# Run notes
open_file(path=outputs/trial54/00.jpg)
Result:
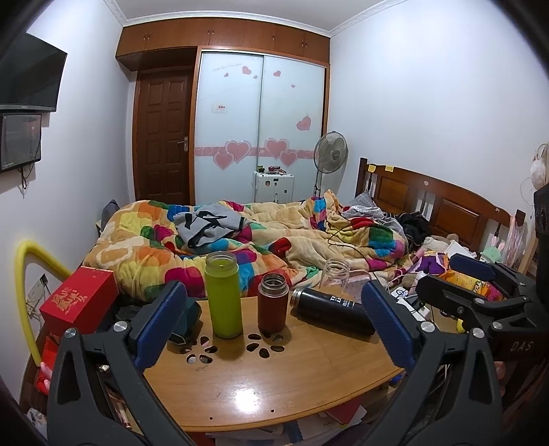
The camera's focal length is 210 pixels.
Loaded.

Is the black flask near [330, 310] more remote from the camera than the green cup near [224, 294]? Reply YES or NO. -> YES
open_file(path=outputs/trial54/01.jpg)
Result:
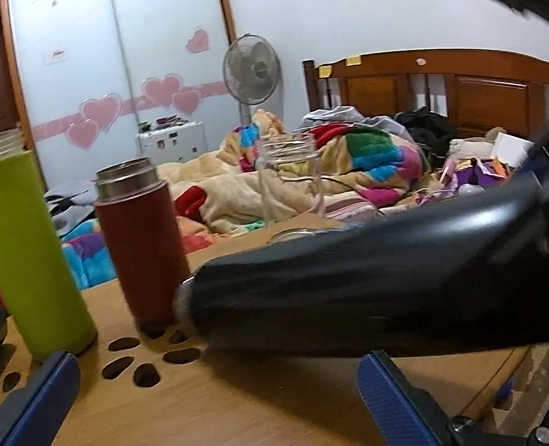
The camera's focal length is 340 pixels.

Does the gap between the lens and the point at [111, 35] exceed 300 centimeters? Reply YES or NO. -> NO
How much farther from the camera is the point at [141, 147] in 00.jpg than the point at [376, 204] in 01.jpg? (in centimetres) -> 151 centimeters
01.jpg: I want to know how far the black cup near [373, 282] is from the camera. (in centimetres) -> 13 centimeters
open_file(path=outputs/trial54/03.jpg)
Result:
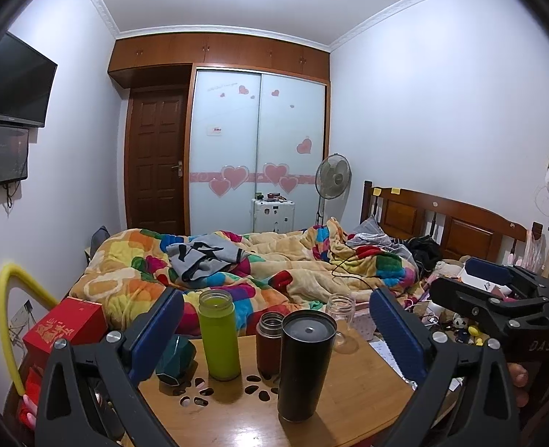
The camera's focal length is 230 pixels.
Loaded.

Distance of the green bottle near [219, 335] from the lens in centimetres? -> 32 centimeters
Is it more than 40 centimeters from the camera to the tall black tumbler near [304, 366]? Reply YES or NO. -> NO
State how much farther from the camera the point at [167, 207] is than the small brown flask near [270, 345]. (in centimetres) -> 230 centimeters
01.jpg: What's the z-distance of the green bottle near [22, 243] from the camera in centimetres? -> 18 centimeters
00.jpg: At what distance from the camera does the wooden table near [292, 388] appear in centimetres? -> 28 centimeters
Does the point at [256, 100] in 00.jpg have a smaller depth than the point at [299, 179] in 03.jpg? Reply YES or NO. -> YES
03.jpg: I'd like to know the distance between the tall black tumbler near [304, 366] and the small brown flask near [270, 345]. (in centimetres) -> 15 centimeters
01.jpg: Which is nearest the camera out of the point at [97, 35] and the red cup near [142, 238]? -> the red cup near [142, 238]
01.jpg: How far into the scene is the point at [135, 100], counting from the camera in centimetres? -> 200 centimeters
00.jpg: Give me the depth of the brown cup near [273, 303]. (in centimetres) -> 38 centimeters
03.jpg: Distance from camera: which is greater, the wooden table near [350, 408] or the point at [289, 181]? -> the point at [289, 181]
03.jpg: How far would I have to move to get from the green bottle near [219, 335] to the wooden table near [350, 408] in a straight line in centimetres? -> 27 centimeters
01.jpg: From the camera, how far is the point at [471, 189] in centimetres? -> 68 centimeters
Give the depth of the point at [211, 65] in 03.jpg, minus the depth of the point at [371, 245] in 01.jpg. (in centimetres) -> 169 centimeters
